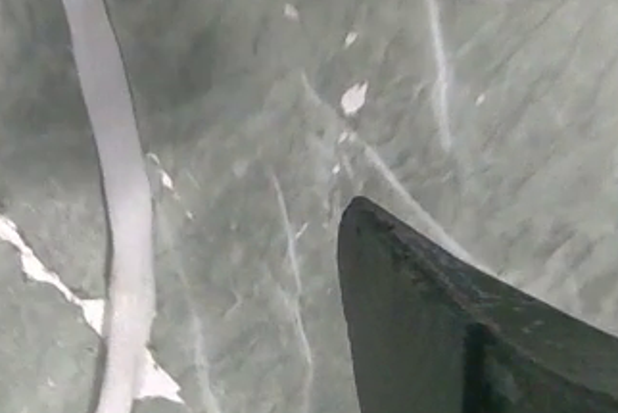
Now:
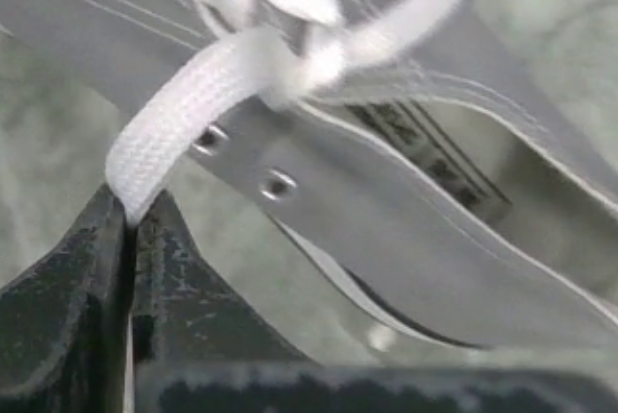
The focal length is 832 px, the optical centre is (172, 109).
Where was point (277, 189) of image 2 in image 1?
moved
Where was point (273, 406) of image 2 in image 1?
on the gripper
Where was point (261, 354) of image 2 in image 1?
on the gripper
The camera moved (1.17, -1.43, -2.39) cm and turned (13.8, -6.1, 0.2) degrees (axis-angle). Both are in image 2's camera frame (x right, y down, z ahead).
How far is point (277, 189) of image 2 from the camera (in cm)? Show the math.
Match in image 1: it moved, so can't triangulate
Depth ≈ 17.2 cm
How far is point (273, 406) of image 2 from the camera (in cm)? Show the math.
Match in image 1: it moves with the camera, so can't triangulate
Depth ≈ 3.3 cm
